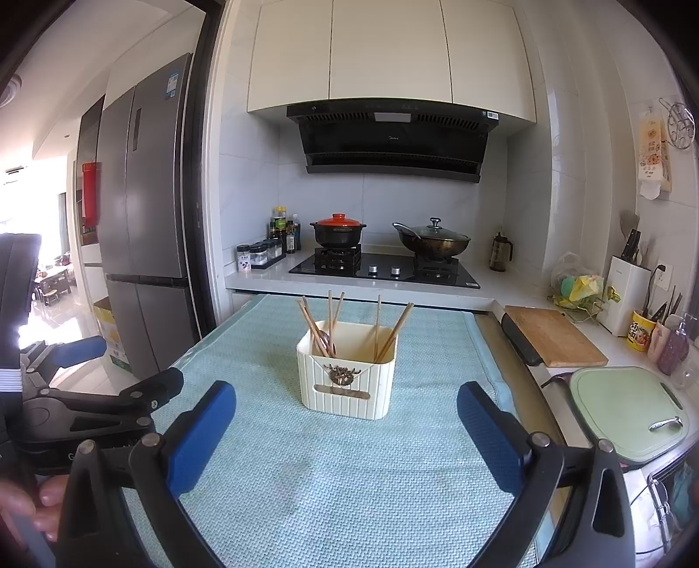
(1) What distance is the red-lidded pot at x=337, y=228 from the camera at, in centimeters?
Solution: about 109.6 cm
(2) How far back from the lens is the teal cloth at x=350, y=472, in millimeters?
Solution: about 340 mm
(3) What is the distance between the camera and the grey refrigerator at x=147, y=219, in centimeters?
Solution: about 93.2 cm
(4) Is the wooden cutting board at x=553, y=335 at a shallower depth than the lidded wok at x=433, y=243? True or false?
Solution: true
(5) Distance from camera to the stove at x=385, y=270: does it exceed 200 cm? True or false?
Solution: false
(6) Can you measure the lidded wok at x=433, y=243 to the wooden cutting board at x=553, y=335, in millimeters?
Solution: about 581 mm
